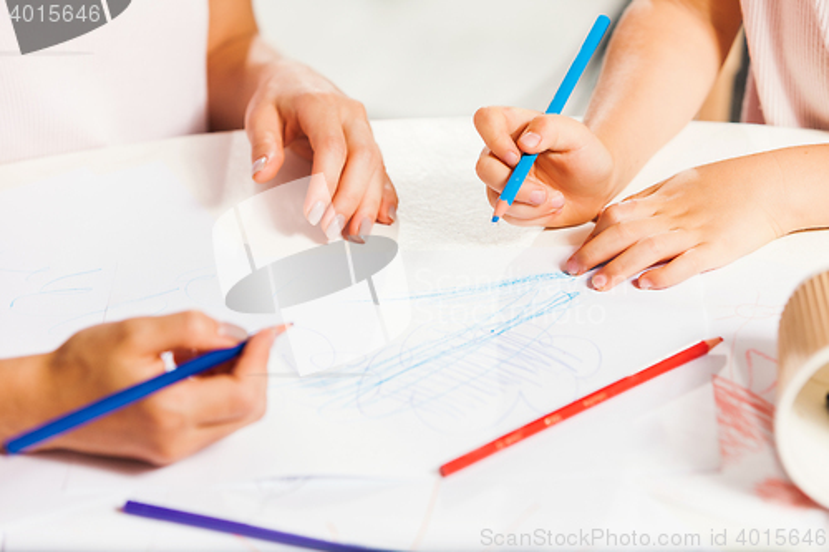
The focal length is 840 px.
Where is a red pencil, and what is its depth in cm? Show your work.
Position in the image: (581, 405)
Edges: (441, 471), (720, 338)
Size in pixels = √((720 - 441)² + (471 - 338)²) = 309 px
Real size ≈ 15.5 cm
Depth = focal length × real size / size in pixels = 840 × 15.5 / 309 = 42.1 cm
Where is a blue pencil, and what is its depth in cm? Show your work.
Position in the image: (554, 110)
Edges: (493, 221), (605, 15)
Size in pixels = √((605 - 493)² + (221 - 15)²) = 234 px
Real size ≈ 15.5 cm
Depth = focal length × real size / size in pixels = 840 × 15.5 / 234 = 55.6 cm
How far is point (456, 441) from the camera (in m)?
0.402
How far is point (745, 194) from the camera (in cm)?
55.4
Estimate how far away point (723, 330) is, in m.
0.466
